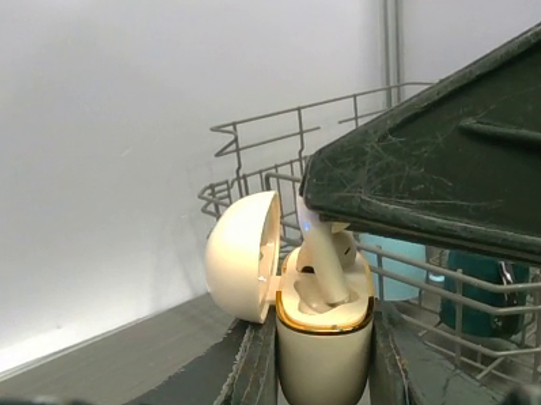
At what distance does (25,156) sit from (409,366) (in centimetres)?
64.9

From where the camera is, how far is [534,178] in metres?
0.10

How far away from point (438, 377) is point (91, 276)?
2.288 ft

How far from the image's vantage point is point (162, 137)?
0.75 m

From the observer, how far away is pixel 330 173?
10.9 centimetres

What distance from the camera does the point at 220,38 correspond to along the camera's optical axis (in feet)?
2.57

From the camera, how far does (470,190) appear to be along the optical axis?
0.11m

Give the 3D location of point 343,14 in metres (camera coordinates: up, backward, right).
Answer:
(0.315, -0.915, 0.124)

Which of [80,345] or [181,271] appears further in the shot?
[181,271]

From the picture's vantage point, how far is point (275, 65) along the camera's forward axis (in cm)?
84.7

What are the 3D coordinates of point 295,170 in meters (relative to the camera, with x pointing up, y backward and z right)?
(0.051, -0.883, 0.043)

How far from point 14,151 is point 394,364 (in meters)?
0.65

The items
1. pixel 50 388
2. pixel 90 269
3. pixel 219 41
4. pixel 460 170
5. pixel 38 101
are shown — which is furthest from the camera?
pixel 219 41

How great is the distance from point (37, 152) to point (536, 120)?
0.65 metres

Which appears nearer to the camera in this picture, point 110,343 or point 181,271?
point 110,343

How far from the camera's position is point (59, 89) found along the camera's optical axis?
2.187 ft

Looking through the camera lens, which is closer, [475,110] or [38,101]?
[475,110]

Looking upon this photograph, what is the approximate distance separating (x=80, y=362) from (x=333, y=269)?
23.82 inches

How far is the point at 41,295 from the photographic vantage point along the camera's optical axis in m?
0.69

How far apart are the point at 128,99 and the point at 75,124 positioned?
0.07 metres

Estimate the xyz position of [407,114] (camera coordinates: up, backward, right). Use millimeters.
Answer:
(18, -107, 28)

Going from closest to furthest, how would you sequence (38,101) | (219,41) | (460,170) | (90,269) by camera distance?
1. (460,170)
2. (38,101)
3. (90,269)
4. (219,41)

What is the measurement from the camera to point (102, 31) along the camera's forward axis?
2.249ft
